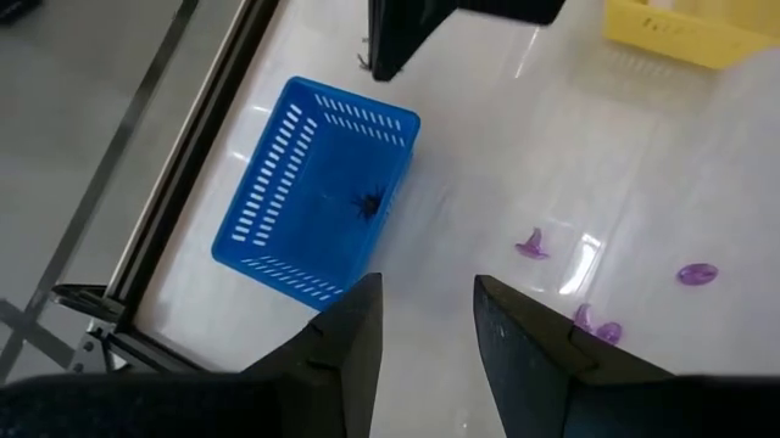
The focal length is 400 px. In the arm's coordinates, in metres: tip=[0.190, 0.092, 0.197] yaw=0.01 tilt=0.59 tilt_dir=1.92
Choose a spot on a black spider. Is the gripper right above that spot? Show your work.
Black spider: pixel (367, 202)
Going straight down, the gripper lands at: (465, 300)
Gap right in the image ≈ -0.077 m
Gap up in the image ≈ 0.082 m
Image right, in the arm's axes = (cos(yaw), sin(yaw)) = (cos(0.01), sin(0.01)) = (1.000, 0.010)
Image up, in the arm's axes = (-sin(yaw), cos(yaw)) = (-0.010, 1.000)
Move = gap right × image right + gap up × image up = -0.077 × (1.000, 0.010) + 0.082 × (-0.010, 1.000) = (-0.078, 0.081) m
New position = tip + move = (0.190, 0.092) + (-0.078, 0.081) = (0.112, 0.173) m
Distance to move = √((-0.078)² + 0.081²) = 0.112 m
Lined up (within 0.02 m)? 0.112 ≥ 0.02, so no
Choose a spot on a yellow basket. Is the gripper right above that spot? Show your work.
Yellow basket: pixel (708, 32)
Going straight down, the gripper lands at: (465, 300)
Gap right in the image ≈ 0.165 m
Gap up in the image ≈ 0.168 m
Image right, in the arm's axes = (cos(yaw), sin(yaw)) = (cos(0.01), sin(0.01)) = (1.000, 0.010)
Image up, in the arm's axes = (-sin(yaw), cos(yaw)) = (-0.010, 1.000)
Move = gap right × image right + gap up × image up = 0.165 × (1.000, 0.010) + 0.168 × (-0.010, 1.000) = (0.163, 0.170) m
New position = tip + move = (0.190, 0.092) + (0.163, 0.170) = (0.353, 0.262) m
Distance to move = √(0.163² + 0.170²) = 0.236 m
Lined up (within 0.02 m)? 0.236 ≥ 0.02, so no
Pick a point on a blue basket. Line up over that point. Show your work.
Blue basket: pixel (296, 237)
Going straight down, the gripper lands at: (465, 300)
Gap right in the image ≈ -0.140 m
Gap up in the image ≈ 0.054 m
Image right, in the arm's axes = (cos(yaw), sin(yaw)) = (cos(0.01), sin(0.01)) = (1.000, 0.010)
Image up, in the arm's axes = (-sin(yaw), cos(yaw)) = (-0.010, 1.000)
Move = gap right × image right + gap up × image up = -0.140 × (1.000, 0.010) + 0.054 × (-0.010, 1.000) = (-0.141, 0.053) m
New position = tip + move = (0.190, 0.092) + (-0.141, 0.053) = (0.049, 0.145) m
Distance to move = √((-0.141)² + 0.053²) = 0.151 m
Already lined up (within 0.02 m)? 0.151 ≥ 0.02, so no
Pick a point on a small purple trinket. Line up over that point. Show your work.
Small purple trinket: pixel (697, 274)
Going straight down, the gripper lands at: (465, 300)
Gap right in the image ≈ 0.161 m
Gap up in the image ≈ 0.017 m
Image right, in the arm's axes = (cos(yaw), sin(yaw)) = (cos(0.01), sin(0.01)) = (1.000, 0.010)
Image up, in the arm's axes = (-sin(yaw), cos(yaw)) = (-0.010, 1.000)
Move = gap right × image right + gap up × image up = 0.161 × (1.000, 0.010) + 0.017 × (-0.010, 1.000) = (0.161, 0.019) m
New position = tip + move = (0.190, 0.092) + (0.161, 0.019) = (0.351, 0.111) m
Distance to move = √(0.161² + 0.019²) = 0.162 m
Already lined up (within 0.02 m)? 0.162 ≥ 0.02, so no
